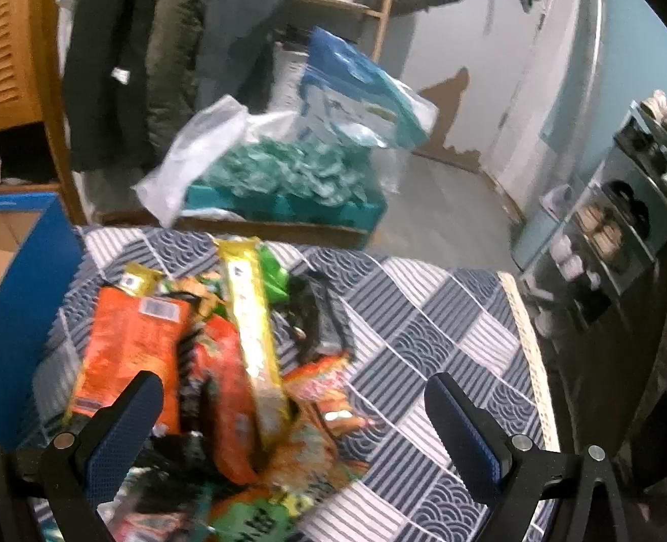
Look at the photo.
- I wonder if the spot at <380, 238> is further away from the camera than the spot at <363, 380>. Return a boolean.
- true
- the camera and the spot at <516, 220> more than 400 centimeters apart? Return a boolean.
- false
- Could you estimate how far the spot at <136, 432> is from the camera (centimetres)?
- 7.1 centimeters
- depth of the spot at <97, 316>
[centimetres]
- 20.9 centimeters
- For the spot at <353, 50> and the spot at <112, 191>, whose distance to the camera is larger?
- the spot at <112, 191>
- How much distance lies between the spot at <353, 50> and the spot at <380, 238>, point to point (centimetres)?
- 76.4 centimeters
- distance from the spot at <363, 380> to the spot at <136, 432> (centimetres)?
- 27.7 centimeters
